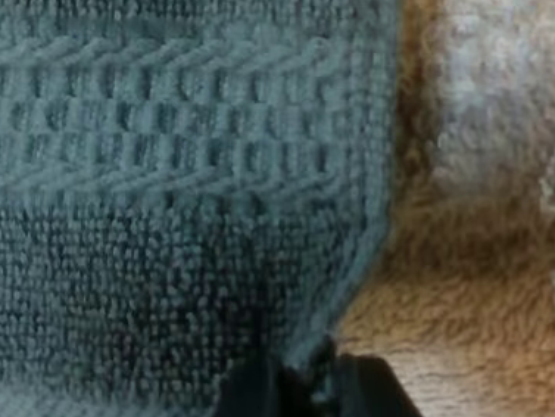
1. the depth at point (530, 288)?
14.7 centimetres
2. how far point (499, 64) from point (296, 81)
3.6 centimetres
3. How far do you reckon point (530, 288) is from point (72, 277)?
7.3 centimetres
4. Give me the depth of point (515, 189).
14.4 centimetres
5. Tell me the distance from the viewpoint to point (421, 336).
14.1 centimetres
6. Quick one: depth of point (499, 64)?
14.0 centimetres
